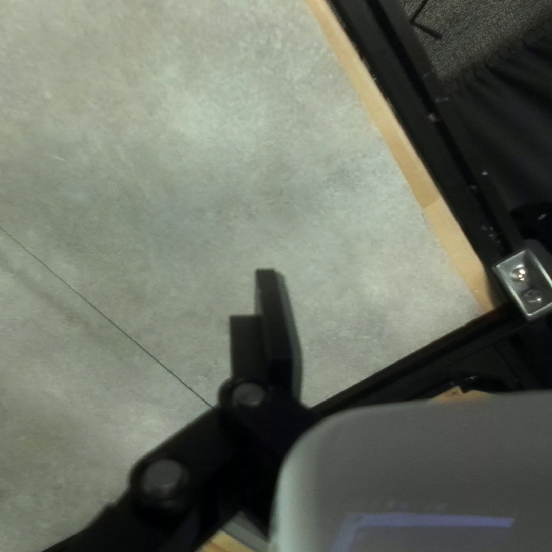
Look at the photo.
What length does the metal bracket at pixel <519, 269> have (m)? 0.034
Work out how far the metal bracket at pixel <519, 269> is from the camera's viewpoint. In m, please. 0.282
